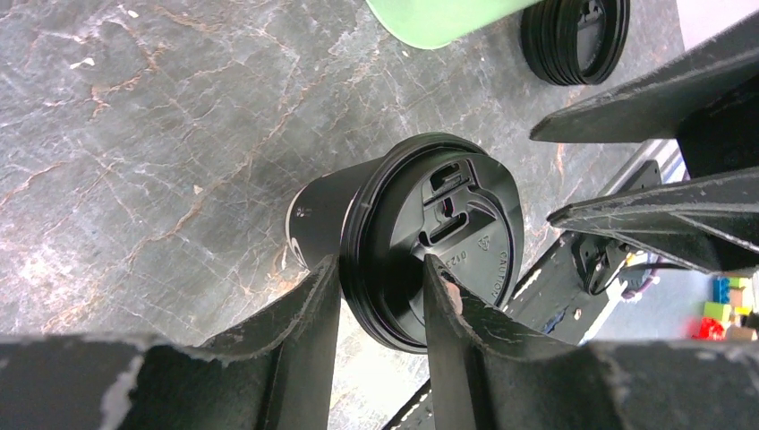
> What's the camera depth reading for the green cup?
0.250 meters
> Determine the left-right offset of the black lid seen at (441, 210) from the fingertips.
right: 0.023 meters
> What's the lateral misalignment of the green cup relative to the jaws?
right: 0.031 meters
